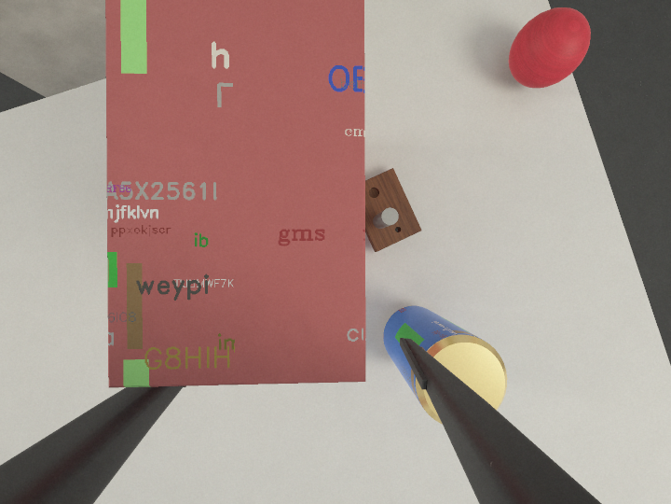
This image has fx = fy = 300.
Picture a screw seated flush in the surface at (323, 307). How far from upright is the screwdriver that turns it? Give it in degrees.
0°
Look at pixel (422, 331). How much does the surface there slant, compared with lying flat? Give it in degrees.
90°
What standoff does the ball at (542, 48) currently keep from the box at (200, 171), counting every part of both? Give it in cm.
19.5 cm
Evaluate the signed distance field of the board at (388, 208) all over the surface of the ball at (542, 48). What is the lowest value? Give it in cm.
15.5 cm
